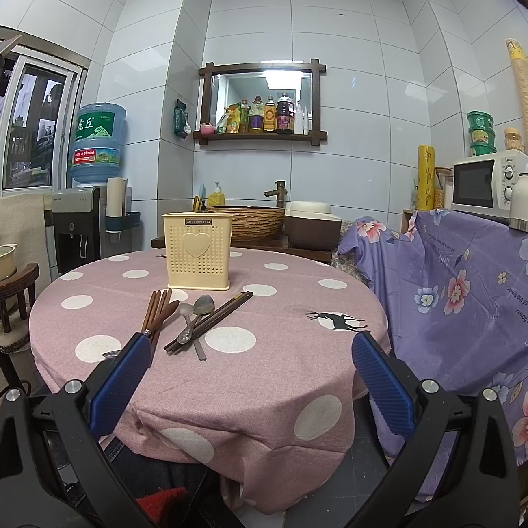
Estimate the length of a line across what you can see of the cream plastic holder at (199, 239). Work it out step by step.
Real span ≈ 13.2 cm
Opposite edges: (165, 250), (229, 252)
Apparent span = √((229 − 165)² + (252 − 250)²) = 64 px
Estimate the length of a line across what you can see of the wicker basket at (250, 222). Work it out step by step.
Real span ≈ 14.6 cm
Opposite edges: (246, 206), (246, 240)
Apparent span = 240 − 206 = 34 px
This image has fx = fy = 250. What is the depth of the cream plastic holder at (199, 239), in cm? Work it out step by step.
Distance from the camera = focal length × real span ÷ apparent span = 250 × 13.2 ÷ 64 = 51.6 cm
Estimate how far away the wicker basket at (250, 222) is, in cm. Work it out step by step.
Distance from the camera = focal length × real span ÷ apparent span = 250 × 14.6 ÷ 34 = 107.4 cm
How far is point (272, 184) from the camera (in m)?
1.390
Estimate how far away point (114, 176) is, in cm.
103.2
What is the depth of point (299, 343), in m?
0.332
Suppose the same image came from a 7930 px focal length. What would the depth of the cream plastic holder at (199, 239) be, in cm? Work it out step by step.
Distance from the camera = focal length × real span ÷ apparent span = 7930 × 13.2 ÷ 64 = 1635.6 cm
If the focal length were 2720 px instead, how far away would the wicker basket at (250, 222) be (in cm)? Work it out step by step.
Distance from the camera = focal length × real span ÷ apparent span = 2720 × 14.6 ÷ 34 = 1168.0 cm
